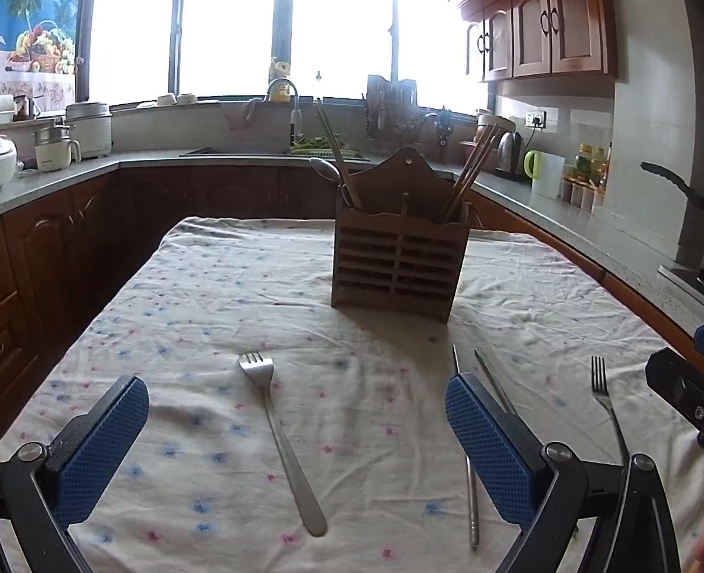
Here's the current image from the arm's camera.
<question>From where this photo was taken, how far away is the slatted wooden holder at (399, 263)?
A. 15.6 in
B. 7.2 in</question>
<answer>A</answer>
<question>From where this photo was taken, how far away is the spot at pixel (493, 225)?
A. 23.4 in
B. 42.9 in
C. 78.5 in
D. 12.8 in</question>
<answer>B</answer>
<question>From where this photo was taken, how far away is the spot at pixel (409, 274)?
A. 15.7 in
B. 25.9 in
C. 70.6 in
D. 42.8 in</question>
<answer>A</answer>
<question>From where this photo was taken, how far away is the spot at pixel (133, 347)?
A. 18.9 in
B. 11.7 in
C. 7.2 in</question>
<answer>B</answer>
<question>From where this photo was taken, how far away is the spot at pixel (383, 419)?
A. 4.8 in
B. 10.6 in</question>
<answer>B</answer>
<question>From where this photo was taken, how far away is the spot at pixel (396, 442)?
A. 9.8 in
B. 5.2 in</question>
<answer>A</answer>
